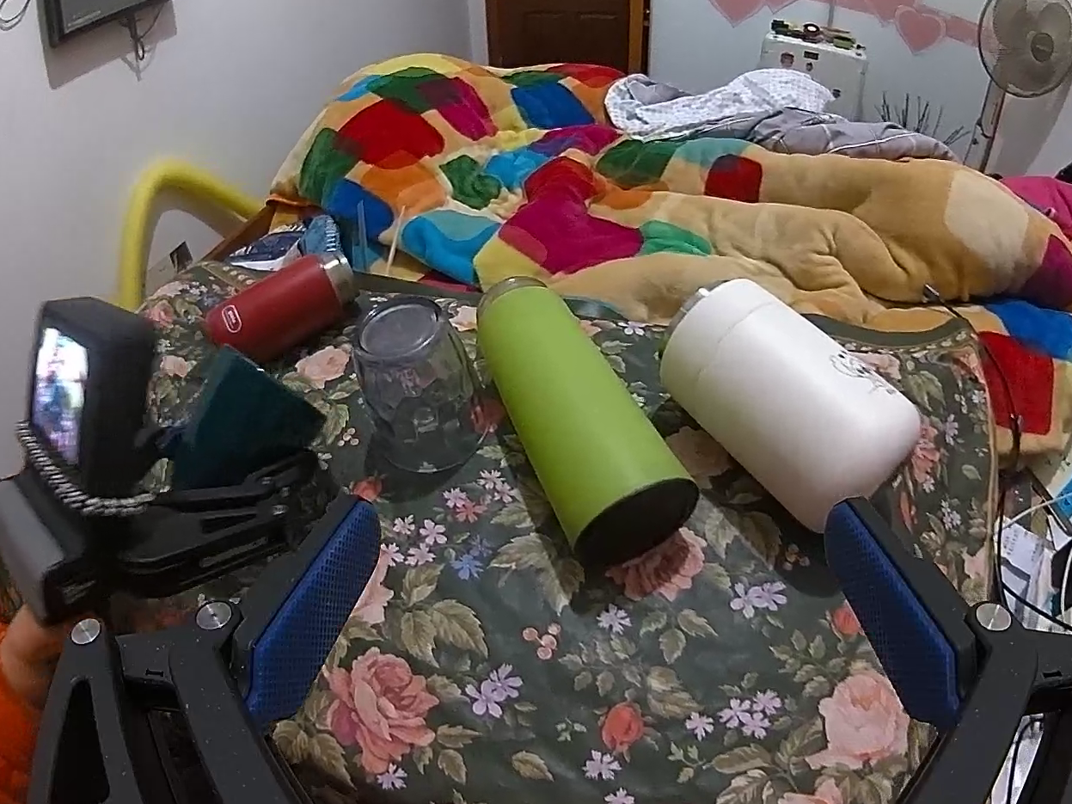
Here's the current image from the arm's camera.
Q: Seen from the wrist camera, is moving the red flask at (301, 300) toward the green flask at (621, 494) a move to the right or to the left?
A: right
Q: Relative to the photo, should the yellow tube be pushed down or up so it arrives at the green flask at (621, 494)?
A: down
Q: The green flask at (621, 494) stays where it is. Does the yellow tube need to be moved left or right to reach it?
A: right
Q: Is the green flask at (621, 494) too wide to fit between gripper fingers that open to 0.07 m? Yes or no?
A: no
Q: With respect to the picture, does the green flask at (621, 494) head down or up to reach the red flask at (301, 300)?
A: up
Q: The red flask at (301, 300) stays put; to reach it, must the yellow tube move farther from the camera or closer to it?
A: closer
Q: Seen from the camera, does the green flask at (621, 494) have to move closer or farther to get over to the red flask at (301, 300)?
A: farther
